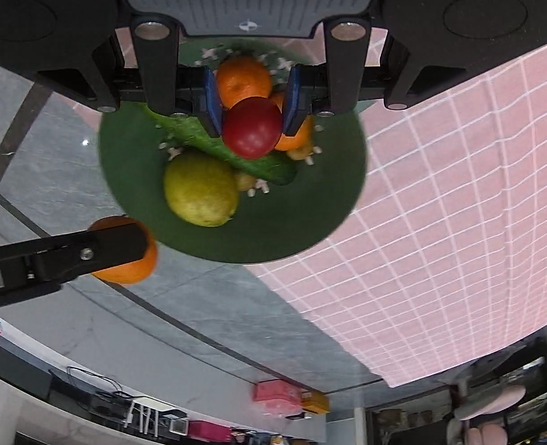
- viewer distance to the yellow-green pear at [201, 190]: 25.8 centimeters
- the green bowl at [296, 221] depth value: 29.7 centimeters
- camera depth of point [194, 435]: 162.8 centimeters
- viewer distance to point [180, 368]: 156.7 centimeters
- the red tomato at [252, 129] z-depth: 13.6 centimeters
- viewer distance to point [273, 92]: 25.5 centimeters
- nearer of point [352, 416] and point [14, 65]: Point [14, 65]
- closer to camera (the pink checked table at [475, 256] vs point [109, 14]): Point [109, 14]
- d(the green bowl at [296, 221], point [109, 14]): 25.6 centimeters
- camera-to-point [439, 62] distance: 6.5 centimeters
